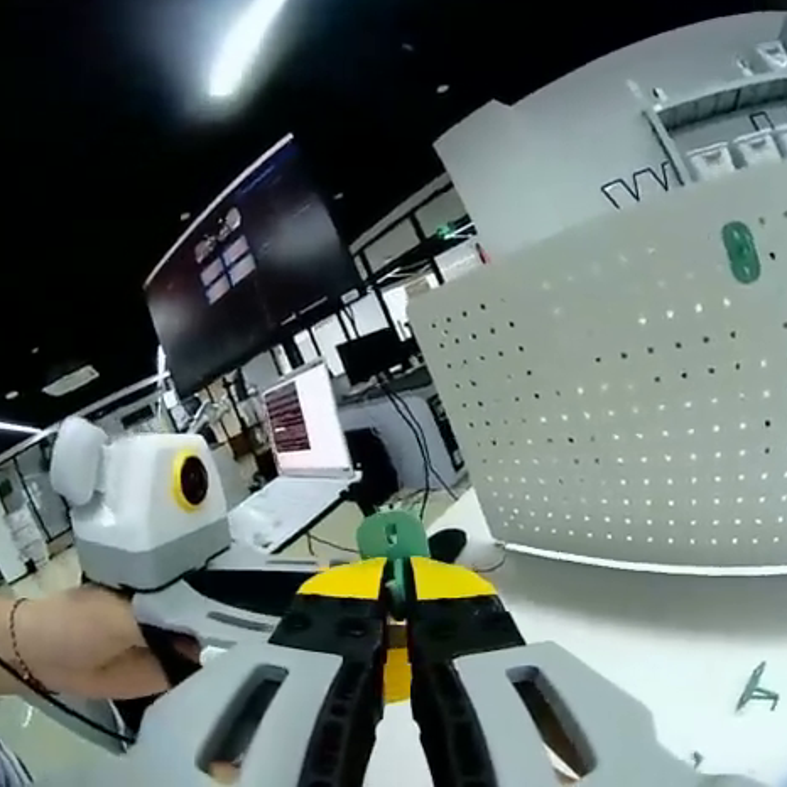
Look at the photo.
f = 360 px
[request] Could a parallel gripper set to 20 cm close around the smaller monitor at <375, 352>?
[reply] no
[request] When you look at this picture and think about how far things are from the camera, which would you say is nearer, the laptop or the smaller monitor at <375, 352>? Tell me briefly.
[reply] The laptop is closer to the camera.
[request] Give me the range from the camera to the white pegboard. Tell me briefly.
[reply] 25 cm or so.
